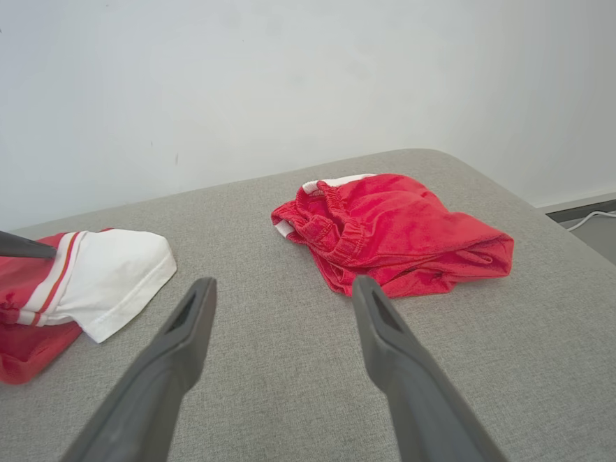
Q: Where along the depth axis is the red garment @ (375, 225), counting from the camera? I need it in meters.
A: around 0.278 meters
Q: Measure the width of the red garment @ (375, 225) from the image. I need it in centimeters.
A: around 17.9 centimeters
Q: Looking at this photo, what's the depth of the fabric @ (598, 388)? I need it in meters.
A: around 0.217 meters
